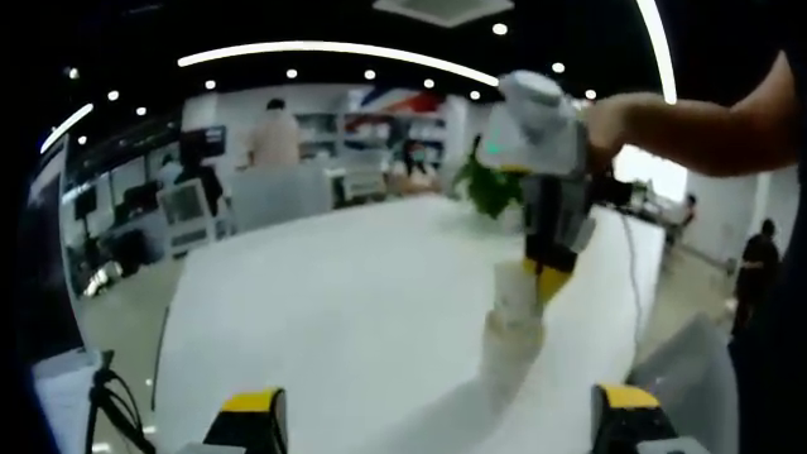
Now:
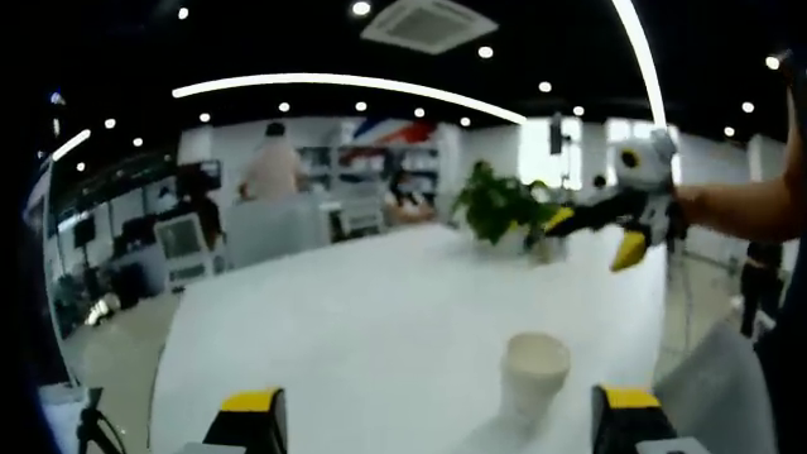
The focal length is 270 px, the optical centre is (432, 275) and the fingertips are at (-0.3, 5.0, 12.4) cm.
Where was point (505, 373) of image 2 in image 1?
[494, 351]
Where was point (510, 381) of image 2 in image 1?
[499, 360]
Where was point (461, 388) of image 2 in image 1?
[452, 359]
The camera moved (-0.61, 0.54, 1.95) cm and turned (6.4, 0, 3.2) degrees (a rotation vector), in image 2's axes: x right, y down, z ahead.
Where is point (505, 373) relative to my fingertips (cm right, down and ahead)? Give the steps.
In image 1: (494, 351)
Lens distortion: small
Corrected for the turn = (494, 351) rotated by (-6.4, 0, -3.2) degrees = (502, 381)
Parallax in y = 381 - 373 = 8 px, too small to triangulate
Depth by eye ≈ 24.3 cm
Right of the camera ≈ 7.2 cm
Down from the camera ≈ 9.5 cm
From the fingertips = (right, down, depth) - fingertips = (7.2, 9.5, 24.3) - (-0.3, 5.0, 12.4) = (7.5, 4.5, 11.9) cm
Between the fingers? no
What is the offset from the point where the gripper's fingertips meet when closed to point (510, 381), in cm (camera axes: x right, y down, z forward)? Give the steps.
In image 1: (499, 360)
Lens distortion: small
Corrected for the turn = (499, 360) rotated by (-6.4, 0, -3.2) degrees = (508, 390)
Parallax in y = 390 - 381 = 9 px, too small to triangulate
Depth by eye ≈ 23.8 cm
Right of the camera ≈ 7.6 cm
Down from the camera ≈ 10.2 cm
From the fingertips = (right, down, depth) - fingertips = (7.6, 10.2, 23.8) - (-0.3, 5.0, 12.4) = (7.9, 5.2, 11.4) cm
Between the fingers? no
